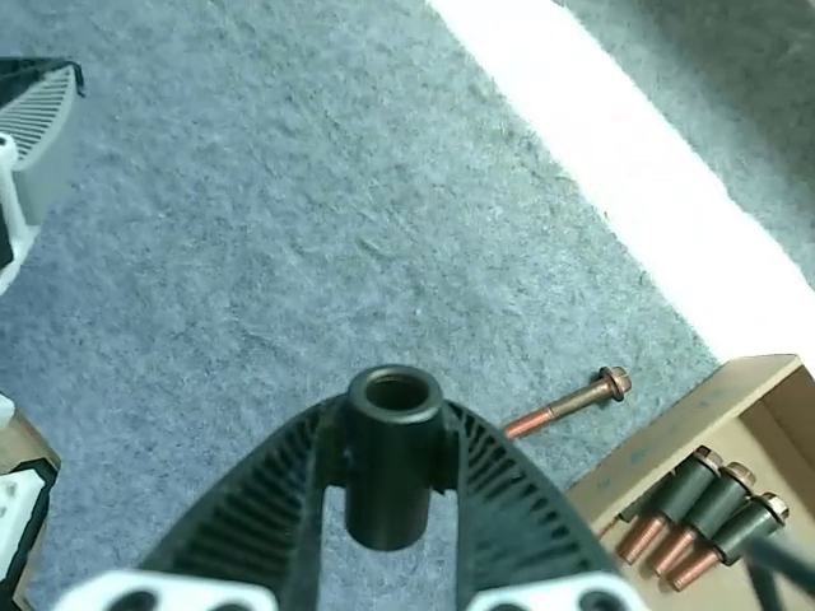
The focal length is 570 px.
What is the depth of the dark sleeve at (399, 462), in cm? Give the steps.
Real size ≈ 4.0 cm
Edges: (399, 365), (399, 549)
Size in pixels = 549 - 365 = 184 px
Depth = focal length × real size / size in pixels = 570 × 4.0 / 184 = 12.4 cm
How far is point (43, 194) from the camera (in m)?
0.18
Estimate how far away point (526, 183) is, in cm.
33.0
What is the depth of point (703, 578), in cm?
31.3
